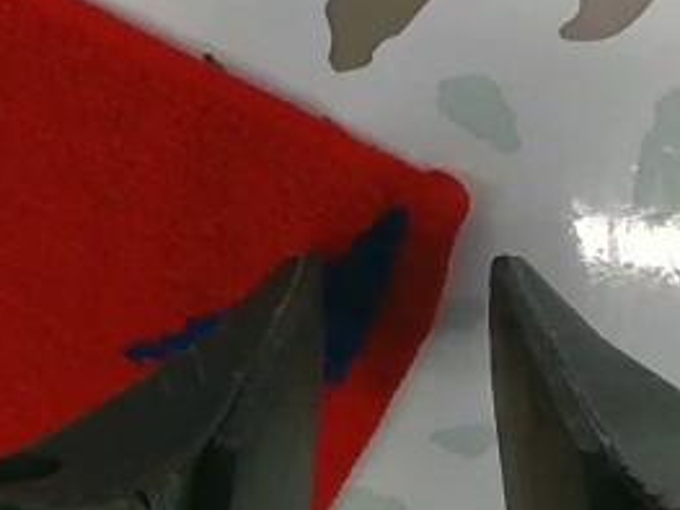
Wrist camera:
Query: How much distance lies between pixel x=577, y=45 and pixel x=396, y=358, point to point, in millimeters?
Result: 57mm.
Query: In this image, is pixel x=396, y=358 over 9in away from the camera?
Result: No.
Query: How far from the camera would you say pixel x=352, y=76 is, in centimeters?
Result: 14.8cm.
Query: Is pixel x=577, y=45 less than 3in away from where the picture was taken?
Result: No.
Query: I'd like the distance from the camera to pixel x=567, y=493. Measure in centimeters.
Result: 8.0cm.
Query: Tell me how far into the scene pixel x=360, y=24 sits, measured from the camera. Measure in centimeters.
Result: 14.5cm.
